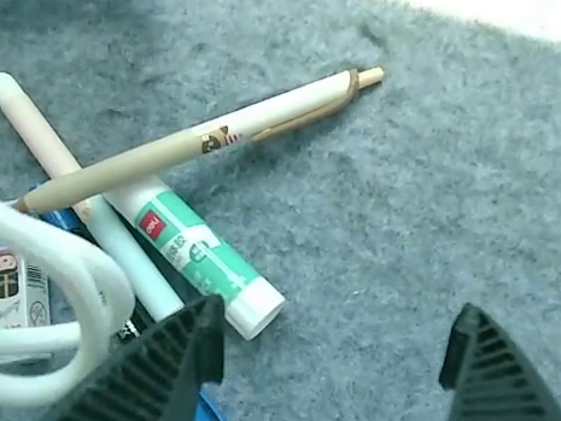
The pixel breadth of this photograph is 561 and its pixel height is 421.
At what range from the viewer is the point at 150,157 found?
19.2 centimetres

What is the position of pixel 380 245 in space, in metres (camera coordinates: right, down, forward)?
(0.037, 0.013, 0.200)

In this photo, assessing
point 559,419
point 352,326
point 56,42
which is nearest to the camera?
point 559,419

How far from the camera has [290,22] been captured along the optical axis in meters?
0.227

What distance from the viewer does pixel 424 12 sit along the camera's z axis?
0.726 ft

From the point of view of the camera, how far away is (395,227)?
0.201 m

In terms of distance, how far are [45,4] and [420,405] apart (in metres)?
0.227

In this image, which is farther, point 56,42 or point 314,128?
point 56,42

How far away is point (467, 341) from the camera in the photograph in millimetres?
112

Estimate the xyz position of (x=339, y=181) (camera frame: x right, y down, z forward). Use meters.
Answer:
(0.023, -0.011, 0.208)

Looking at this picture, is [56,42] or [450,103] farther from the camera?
[56,42]

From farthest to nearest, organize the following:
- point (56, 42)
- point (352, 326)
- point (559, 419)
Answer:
1. point (56, 42)
2. point (352, 326)
3. point (559, 419)

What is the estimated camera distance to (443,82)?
0.699 feet

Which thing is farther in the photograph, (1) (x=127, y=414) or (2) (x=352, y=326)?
(2) (x=352, y=326)

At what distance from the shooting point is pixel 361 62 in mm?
219

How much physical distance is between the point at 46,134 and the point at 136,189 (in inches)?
2.04

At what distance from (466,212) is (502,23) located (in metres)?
0.078

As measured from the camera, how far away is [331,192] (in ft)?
0.681

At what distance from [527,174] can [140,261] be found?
145 millimetres

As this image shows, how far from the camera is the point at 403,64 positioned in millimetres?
217

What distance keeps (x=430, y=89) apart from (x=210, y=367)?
5.68 inches

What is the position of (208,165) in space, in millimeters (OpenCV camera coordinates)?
(-29, -18, 215)

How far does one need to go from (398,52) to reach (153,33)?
0.338 ft
